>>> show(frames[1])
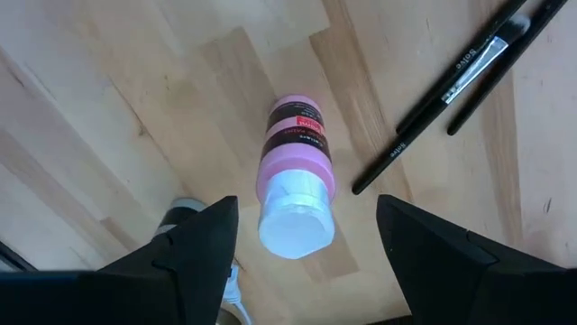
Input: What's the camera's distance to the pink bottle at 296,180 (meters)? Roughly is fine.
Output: About 0.11m
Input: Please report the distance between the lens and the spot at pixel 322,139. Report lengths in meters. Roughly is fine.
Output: About 0.14m
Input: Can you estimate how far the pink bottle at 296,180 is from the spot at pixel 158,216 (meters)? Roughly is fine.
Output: About 0.17m
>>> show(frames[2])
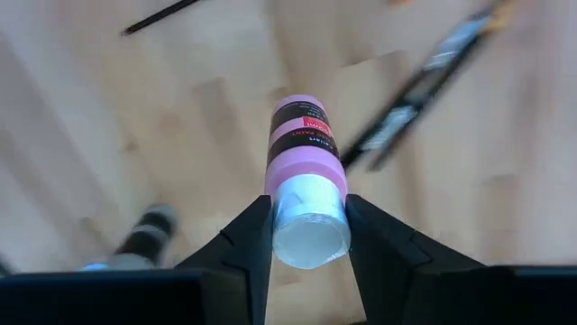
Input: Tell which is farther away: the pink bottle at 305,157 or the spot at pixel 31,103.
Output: The spot at pixel 31,103
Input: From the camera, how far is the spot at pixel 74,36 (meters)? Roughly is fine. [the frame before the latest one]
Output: About 0.16m
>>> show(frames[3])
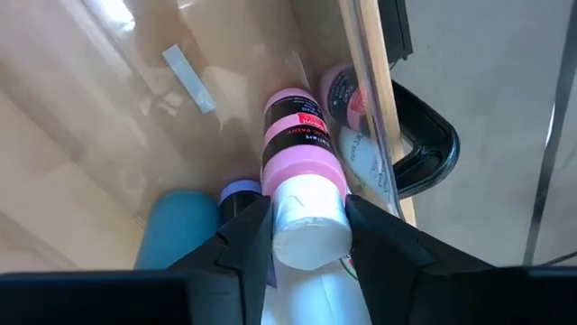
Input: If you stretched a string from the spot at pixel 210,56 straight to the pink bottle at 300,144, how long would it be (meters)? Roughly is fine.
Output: About 0.08m
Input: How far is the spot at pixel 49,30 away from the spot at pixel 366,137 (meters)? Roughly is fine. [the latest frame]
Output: About 0.17m
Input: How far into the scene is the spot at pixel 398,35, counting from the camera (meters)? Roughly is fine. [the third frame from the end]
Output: About 0.16m
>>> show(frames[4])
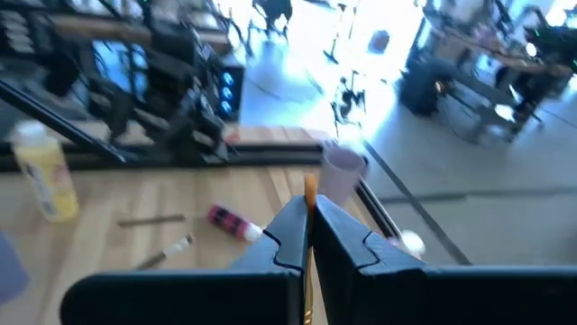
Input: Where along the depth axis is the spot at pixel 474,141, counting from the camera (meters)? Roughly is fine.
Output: About 3.06m
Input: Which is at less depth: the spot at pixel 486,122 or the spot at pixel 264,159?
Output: The spot at pixel 264,159
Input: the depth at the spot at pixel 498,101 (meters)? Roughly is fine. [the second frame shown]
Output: About 0.22m
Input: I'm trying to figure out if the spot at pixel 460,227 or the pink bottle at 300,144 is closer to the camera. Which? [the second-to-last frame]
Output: The pink bottle at 300,144
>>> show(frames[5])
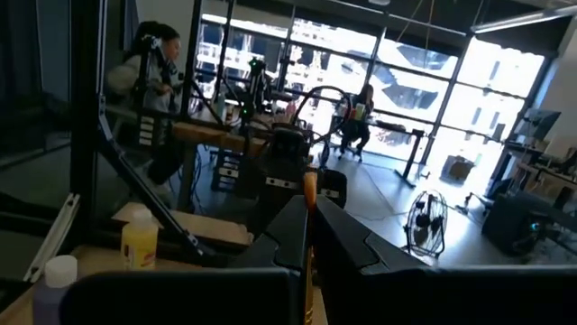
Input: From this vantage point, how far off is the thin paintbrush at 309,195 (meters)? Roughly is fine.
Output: About 0.10m
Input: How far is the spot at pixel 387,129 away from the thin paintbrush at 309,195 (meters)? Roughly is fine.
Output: About 4.76m
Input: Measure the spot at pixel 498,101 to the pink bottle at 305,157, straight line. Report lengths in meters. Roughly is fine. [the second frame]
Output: About 0.20m
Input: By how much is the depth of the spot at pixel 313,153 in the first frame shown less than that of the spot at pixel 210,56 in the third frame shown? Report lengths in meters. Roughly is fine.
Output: 0.03m
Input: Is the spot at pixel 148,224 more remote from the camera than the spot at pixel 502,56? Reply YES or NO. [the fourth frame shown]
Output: NO
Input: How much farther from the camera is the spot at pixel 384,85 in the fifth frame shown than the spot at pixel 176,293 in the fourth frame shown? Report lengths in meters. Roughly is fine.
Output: 4.48m
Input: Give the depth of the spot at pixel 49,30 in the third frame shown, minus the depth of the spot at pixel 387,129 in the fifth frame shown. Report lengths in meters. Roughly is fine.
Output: -4.44m
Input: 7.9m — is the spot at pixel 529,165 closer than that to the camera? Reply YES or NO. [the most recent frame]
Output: YES
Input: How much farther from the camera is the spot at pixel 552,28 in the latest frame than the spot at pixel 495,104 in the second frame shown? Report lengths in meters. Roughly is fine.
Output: 3.92m
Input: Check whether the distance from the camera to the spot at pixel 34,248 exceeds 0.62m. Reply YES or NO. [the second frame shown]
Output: NO
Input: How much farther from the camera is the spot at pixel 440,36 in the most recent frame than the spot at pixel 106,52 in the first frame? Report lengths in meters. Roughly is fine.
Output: 4.16m
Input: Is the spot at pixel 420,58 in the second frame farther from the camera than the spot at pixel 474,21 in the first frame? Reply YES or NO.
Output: YES
